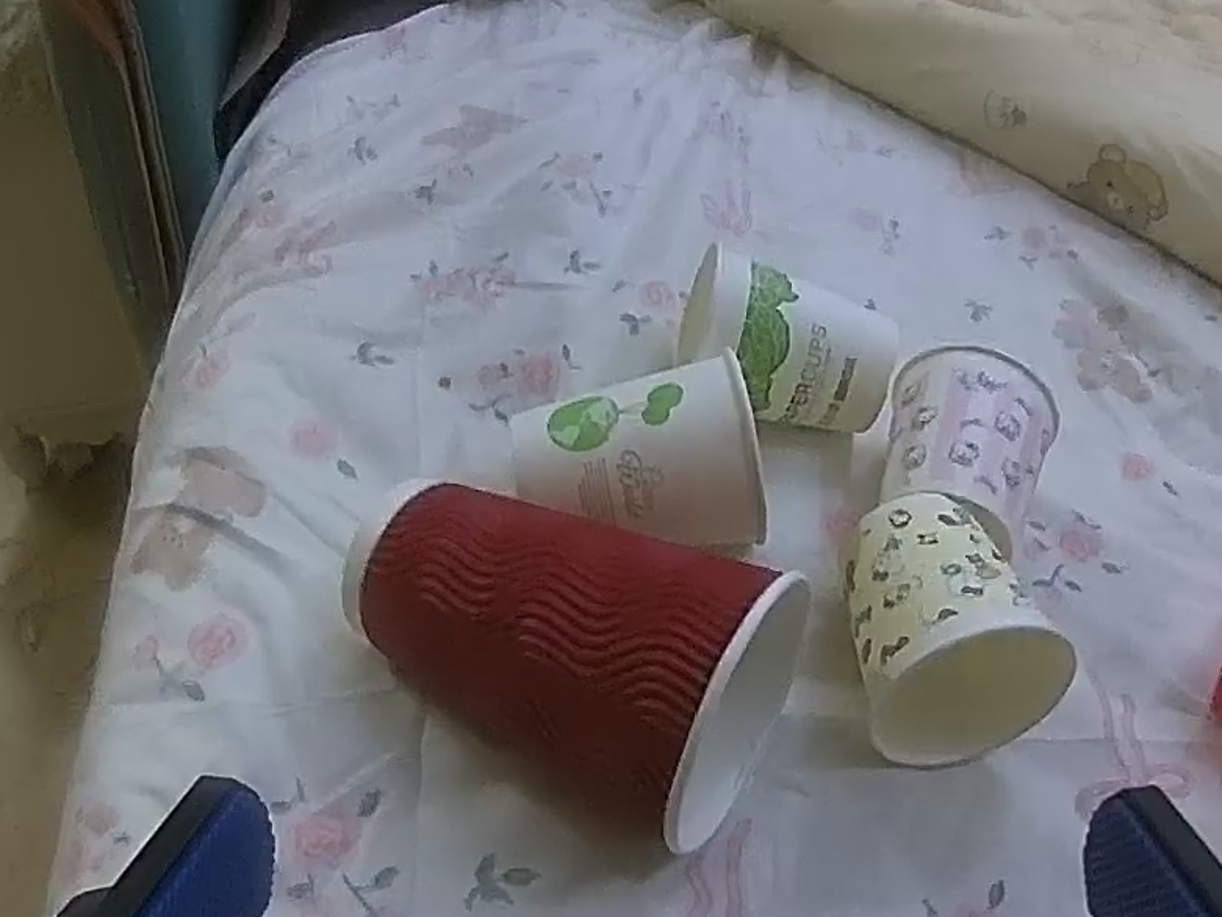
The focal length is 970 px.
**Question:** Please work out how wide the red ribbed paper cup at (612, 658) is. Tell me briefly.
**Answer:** 2.8 inches

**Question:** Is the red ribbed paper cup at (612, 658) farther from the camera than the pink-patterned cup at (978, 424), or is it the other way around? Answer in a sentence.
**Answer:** The pink-patterned cup sits farther back.

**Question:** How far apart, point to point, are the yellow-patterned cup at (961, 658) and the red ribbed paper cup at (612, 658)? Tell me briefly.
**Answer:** Somewhere around 4.1 inches.

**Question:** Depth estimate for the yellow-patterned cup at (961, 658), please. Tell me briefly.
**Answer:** Maybe 10.8 inches.

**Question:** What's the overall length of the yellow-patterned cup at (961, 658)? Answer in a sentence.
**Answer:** I make the yellow-patterned cup at (961, 658) about 3.5 inches.

